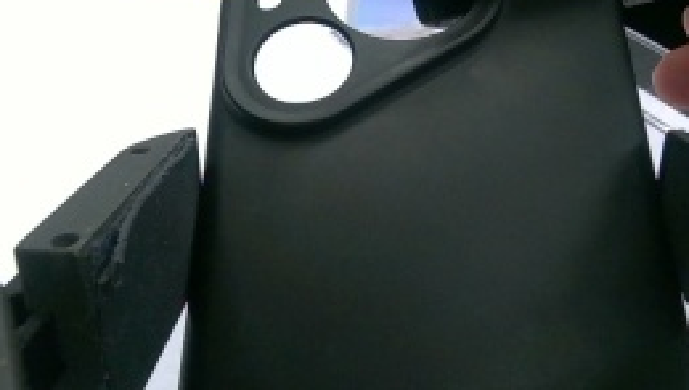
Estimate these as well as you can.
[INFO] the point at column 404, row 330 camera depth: 8.7 cm
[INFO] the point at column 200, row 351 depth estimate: 9.0 cm
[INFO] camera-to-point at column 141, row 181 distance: 7.8 cm
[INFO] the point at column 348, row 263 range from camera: 9.0 cm
